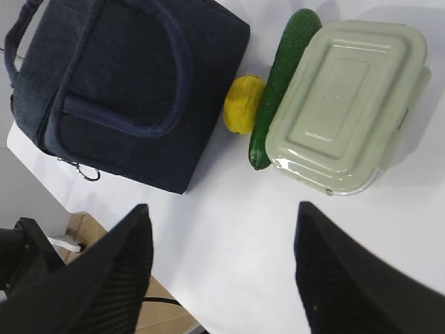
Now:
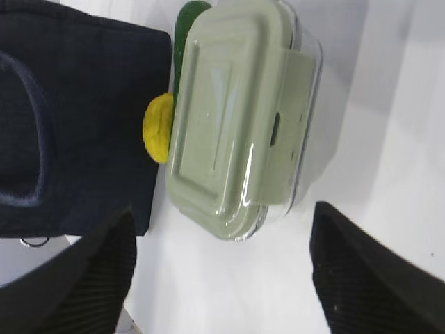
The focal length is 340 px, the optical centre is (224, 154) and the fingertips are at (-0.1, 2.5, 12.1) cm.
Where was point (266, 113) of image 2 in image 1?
[400, 106]
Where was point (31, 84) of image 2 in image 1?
[176, 33]
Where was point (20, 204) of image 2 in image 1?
[137, 132]
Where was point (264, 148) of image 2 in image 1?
[392, 130]
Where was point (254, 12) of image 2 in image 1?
[402, 34]
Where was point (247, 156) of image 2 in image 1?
[375, 134]
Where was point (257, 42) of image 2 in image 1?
[404, 55]
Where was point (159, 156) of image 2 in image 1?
[239, 125]
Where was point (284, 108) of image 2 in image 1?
[411, 104]
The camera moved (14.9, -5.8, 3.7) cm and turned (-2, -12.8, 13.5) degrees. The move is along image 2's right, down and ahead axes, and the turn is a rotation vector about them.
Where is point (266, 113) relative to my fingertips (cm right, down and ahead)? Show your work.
Same point in image 1: (400, 106)
Lens distortion: small
Without the rotation = (400, 106) rotated by (2, 12.8, -13.5) degrees = (491, 29)
Shift in x = 491 - 266 = 225 px
Pixels from centre = 491 - 224 = 267 px
Depth = (focal length * move right - pixels from centre * move ahead) / shift = (340 * 14.9 - 267 * 3.7) / 225 = (5066 - 987.9) / 225 = 4078.1 / 225 = 18.1 cm
Right of the camera = (x - centre x) * depth / focal length = (266 - 224) * 18.1 / 340 = 2.2 cm
Down from the camera = (y - centre y) * depth / focal length = (113 - 154) * 18.1 / 340 = -2.2 cm
Offset = (right, down, depth) - fingertips = (2.2, -2.2, 18.1) - (-0.1, 2.5, 12.1) = (2.3, -4.7, 6.0) cm
Would the fingertips close on that exact spot? no
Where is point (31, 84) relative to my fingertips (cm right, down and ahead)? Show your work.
Same point in image 1: (176, 33)
Lens distortion: small
Without the rotation = (176, 33) rotated by (2, 12.8, -13.5) degrees = (223, 27)
Shift in x = 223 - 31 = 192 px
Pixels from centre = 223 - 224 = -1 px
Depth = (focal length * move right - pixels from centre * move ahead) / shift = (340 * 14.9 - (-1) * 3.7) / 192 = (5066 - (-3.7)) / 192 = 5069.7 / 192 = 26.4 cm
Right of the camera ~ -14.8 cm
Down from the camera ~ -5.4 cm
Offset = (right, down, depth) - fingertips = (-14.8, -5.4, 26.4) - (-0.1, 2.5, 12.1) = (-14.7, -7.9, 14.3) cm
Would the fingertips close on that exact spot? no
